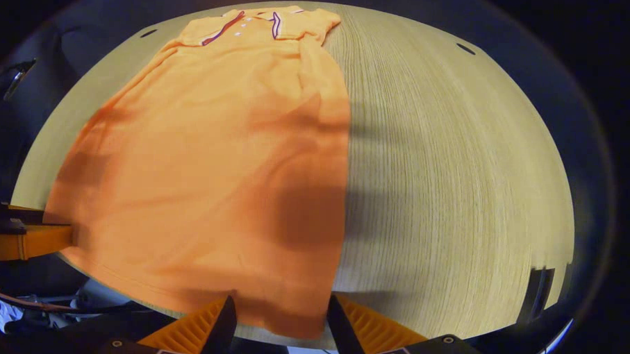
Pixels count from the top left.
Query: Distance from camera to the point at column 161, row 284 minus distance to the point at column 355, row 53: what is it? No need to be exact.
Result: Roughly -13 centimetres.
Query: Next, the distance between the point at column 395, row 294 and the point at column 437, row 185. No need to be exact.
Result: Roughly 9 centimetres.
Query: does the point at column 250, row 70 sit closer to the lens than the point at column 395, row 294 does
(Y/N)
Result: N.
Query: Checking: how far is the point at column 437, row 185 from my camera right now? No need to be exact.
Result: Roughly 15 centimetres.
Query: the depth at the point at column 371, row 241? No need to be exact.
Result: Roughly 13 centimetres.
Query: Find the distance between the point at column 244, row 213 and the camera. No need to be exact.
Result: Roughly 13 centimetres.
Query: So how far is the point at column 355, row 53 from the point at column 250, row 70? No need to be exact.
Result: Roughly 13 centimetres.
